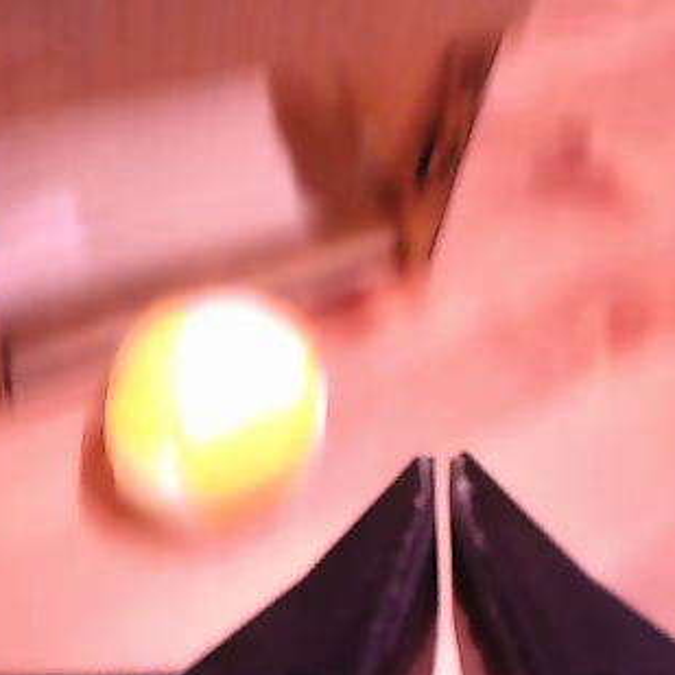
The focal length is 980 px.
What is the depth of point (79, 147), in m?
0.298
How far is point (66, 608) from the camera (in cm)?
24.7
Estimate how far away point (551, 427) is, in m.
0.318
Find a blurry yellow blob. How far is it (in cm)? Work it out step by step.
Location: (215, 411)
Edge pixels: (105, 407), (324, 407)
Span in pixels = 324 - 105 = 219 px
True span ≈ 5.7 cm
Distance from the camera = focal length * true span / span in pixels = 980 * 5.7 / 219 = 25.5 cm
